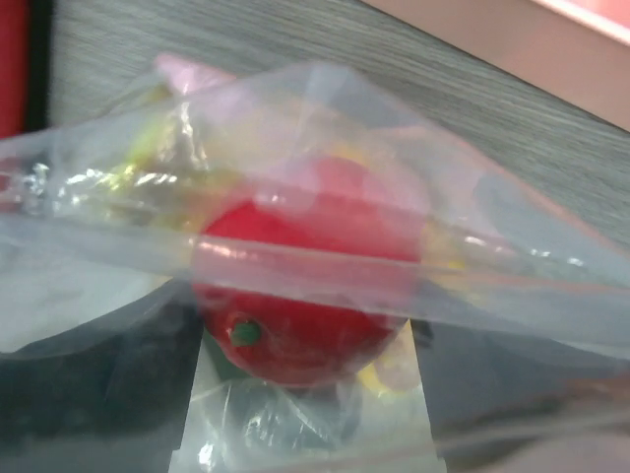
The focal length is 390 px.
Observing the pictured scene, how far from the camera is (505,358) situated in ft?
0.249

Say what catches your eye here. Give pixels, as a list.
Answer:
- glossy red fruit (295,296)

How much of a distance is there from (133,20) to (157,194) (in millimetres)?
116

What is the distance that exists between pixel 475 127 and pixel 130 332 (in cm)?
21.5

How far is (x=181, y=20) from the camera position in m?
0.244

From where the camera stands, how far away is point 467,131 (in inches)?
9.02

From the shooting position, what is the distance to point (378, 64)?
232 millimetres

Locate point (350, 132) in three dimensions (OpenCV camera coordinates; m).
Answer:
(0.020, -0.061, 0.227)

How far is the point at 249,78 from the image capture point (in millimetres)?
239

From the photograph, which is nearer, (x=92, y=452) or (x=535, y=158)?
(x=92, y=452)

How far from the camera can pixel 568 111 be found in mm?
223

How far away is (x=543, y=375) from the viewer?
0.062 m

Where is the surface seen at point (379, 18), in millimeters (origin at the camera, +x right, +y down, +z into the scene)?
(38, -131, 230)

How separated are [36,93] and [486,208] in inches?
11.50

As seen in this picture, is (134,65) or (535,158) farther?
(134,65)

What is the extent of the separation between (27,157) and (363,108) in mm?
214

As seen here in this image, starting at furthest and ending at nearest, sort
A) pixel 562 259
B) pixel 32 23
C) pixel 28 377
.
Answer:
1. pixel 32 23
2. pixel 562 259
3. pixel 28 377

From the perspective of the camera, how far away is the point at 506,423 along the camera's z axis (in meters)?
0.074
